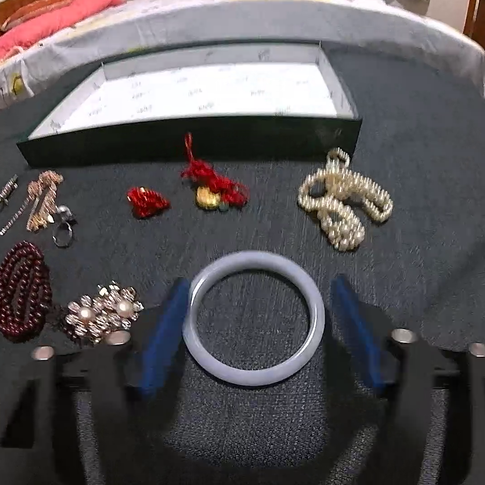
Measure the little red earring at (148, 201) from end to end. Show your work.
Actual span ≈ 1.9 cm
Opposite edges: (143, 187), (154, 215)
Apparent span = √((154 − 143)² + (215 − 187)²) = 30 px
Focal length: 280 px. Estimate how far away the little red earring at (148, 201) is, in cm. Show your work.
Distance = focal length × actual span / apparent span = 280 × 1.9 / 30 = 17.7 cm
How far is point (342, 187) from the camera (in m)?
0.164
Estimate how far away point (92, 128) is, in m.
0.185
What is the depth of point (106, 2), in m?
1.064
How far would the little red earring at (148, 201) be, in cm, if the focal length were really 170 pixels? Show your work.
Distance = focal length × actual span / apparent span = 170 × 1.9 / 30 = 10.8 cm
